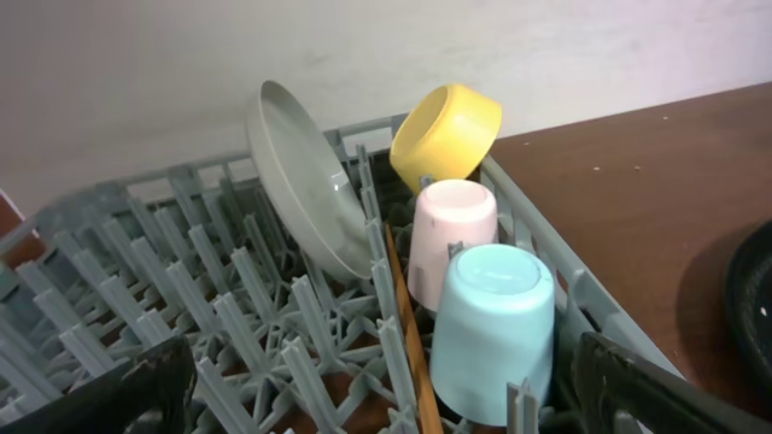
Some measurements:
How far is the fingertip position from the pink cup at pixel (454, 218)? around 18.0 centimeters
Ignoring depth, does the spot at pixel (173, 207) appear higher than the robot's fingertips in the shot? yep
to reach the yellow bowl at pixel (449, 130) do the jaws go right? yep
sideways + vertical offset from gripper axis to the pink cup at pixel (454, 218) 4.6 centimeters to the right, 4.5 centimeters down
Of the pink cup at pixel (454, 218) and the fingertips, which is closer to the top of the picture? the pink cup at pixel (454, 218)
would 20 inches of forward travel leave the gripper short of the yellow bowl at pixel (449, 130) nope
